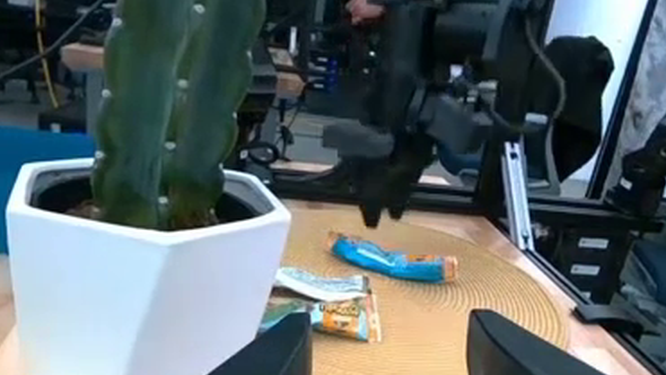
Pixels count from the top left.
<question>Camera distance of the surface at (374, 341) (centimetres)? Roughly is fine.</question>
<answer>47 centimetres</answer>
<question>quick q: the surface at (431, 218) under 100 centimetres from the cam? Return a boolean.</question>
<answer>True</answer>
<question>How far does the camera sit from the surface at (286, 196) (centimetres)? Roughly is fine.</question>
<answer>79 centimetres</answer>
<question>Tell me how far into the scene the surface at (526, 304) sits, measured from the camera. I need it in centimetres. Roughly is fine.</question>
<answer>57 centimetres</answer>
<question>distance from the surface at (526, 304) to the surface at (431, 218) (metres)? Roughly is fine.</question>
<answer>0.24 metres</answer>
